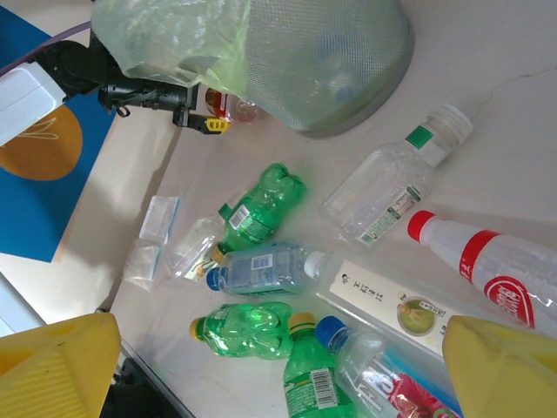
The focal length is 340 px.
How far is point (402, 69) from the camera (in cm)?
40.8
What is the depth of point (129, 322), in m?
0.66
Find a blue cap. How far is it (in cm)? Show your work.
Position in the image: (329, 326)
Endpoints: (317, 341), (337, 319)
Apparent size = √((337 − 317)² + (341 − 319)²) = 30 px
Actual size ≈ 2.8 cm
Depth = focal length × actual size ÷ apparent size = 340 × 2.8 ÷ 30 = 31.7 cm
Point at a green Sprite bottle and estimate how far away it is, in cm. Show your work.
Position in the image: (256, 217)
Endpoints: (214, 249), (298, 177)
Apparent size = √((298 − 214)² + (249 − 177)²) = 111 px
Actual size ≈ 15.4 cm
Depth = focal length × actual size ÷ apparent size = 340 × 15.4 ÷ 111 = 47.2 cm
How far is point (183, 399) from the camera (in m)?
0.48
